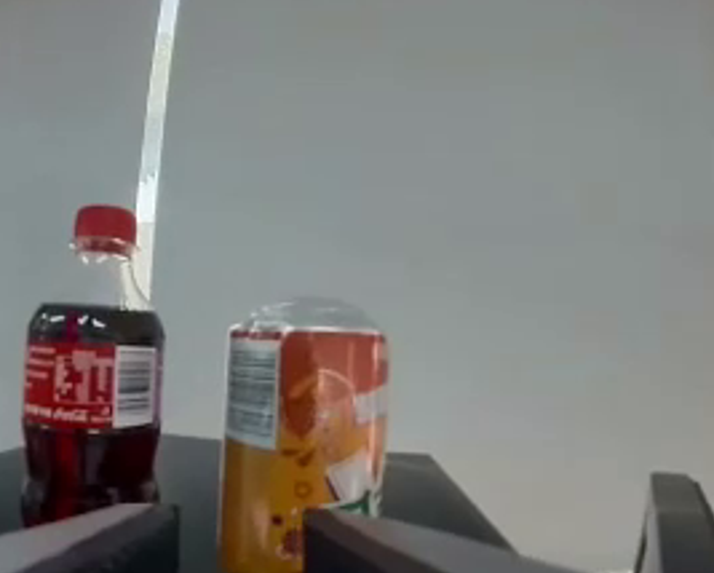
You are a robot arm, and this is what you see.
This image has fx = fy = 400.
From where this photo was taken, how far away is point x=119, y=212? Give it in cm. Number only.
15.1
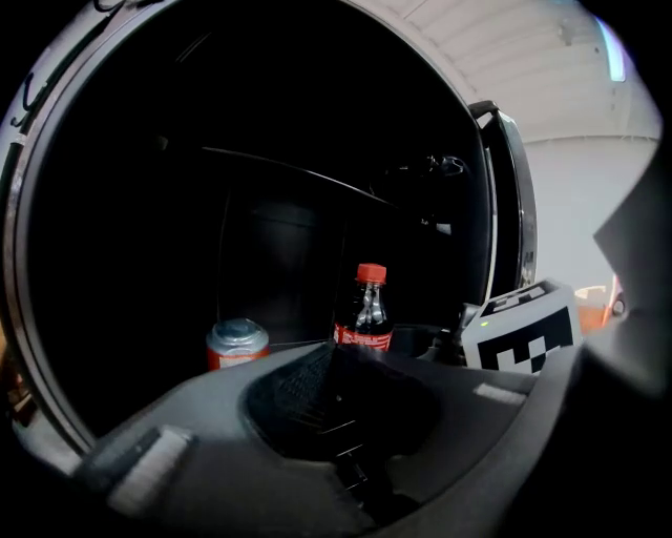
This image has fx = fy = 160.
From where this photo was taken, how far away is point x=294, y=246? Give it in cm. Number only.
35.3
